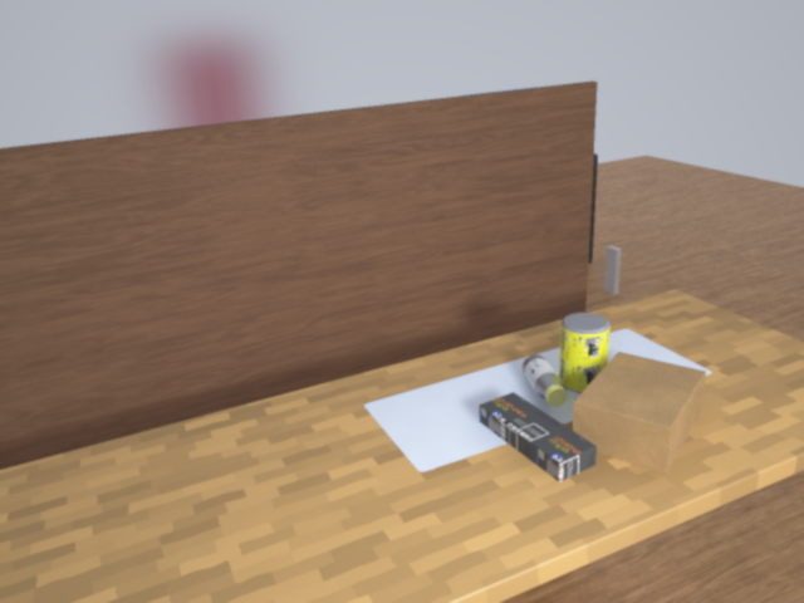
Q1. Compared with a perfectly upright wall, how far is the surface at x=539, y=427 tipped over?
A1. around 90 deg

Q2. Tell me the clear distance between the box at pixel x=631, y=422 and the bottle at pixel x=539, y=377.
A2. around 45 mm

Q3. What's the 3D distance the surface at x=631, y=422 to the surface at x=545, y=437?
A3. around 113 mm

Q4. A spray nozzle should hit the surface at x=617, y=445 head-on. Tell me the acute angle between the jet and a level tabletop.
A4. around 0 deg

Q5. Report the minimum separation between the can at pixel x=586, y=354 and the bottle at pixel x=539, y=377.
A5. around 10 mm

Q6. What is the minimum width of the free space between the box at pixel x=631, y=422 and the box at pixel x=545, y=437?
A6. around 7 mm

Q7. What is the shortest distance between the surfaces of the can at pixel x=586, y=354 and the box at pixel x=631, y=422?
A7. around 18 mm

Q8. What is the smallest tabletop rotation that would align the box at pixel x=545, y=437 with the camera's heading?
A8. around 29 deg

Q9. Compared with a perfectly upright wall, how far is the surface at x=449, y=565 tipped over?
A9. around 90 deg

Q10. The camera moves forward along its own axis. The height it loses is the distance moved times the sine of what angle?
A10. around 23 deg

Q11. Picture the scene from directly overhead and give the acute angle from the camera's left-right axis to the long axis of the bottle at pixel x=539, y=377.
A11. around 81 deg

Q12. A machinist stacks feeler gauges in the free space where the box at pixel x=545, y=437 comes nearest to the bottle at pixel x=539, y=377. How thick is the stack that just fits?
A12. around 39 mm

